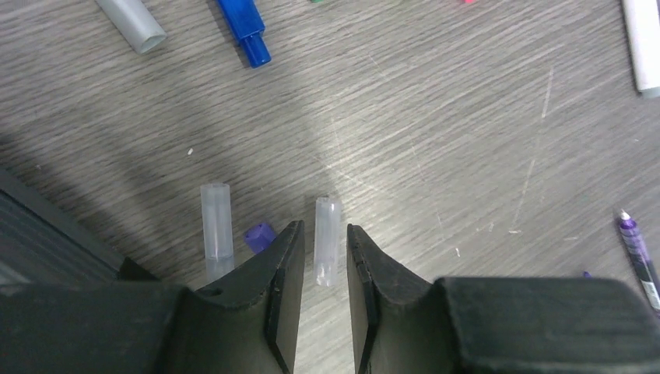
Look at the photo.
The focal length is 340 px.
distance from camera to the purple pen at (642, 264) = 22.9 cm.
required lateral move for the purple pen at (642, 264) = Right.
